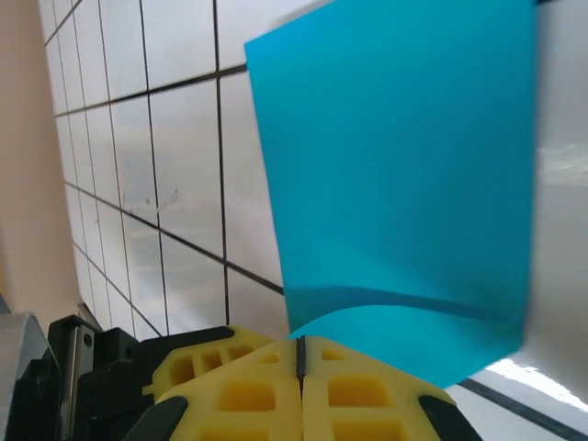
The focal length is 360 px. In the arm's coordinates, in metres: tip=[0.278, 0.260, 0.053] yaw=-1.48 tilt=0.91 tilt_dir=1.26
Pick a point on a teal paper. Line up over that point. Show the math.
Teal paper: at (395, 105)
Spot straight below the gripper: (394, 316)
Offset right in the picture ≈ -0.001 m
Offset up in the picture ≈ 0.067 m
Picture right, in the arm's axes = (cos(yaw), sin(yaw)) = (cos(-1.48), sin(-1.48)) = (0.091, -0.996)
Picture up, in the arm's axes = (-sin(yaw), cos(yaw)) = (0.996, 0.091)
Move = offset right × picture right + offset up × picture up = -0.001 × (0.091, -0.996) + 0.067 × (0.996, 0.091) = (0.067, 0.007) m
New position = tip + move = (0.278, 0.260) + (0.067, 0.007) = (0.345, 0.267) m
Length of the move = √(0.067² + 0.007²) = 0.067 m
Lined up before the move (within 0.02 m)? 0.067 ≥ 0.02, so no
